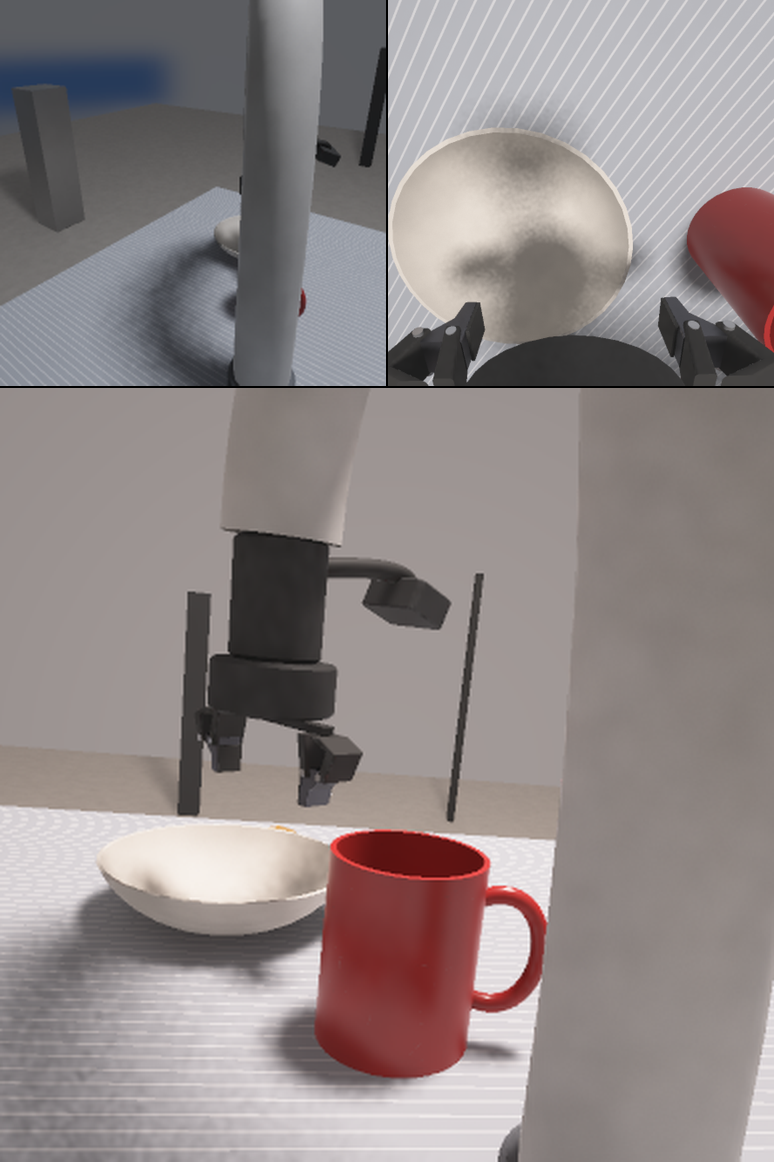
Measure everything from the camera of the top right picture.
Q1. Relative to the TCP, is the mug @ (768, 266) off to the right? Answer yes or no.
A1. Yes

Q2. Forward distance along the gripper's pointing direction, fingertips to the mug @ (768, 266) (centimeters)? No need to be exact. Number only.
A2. 2

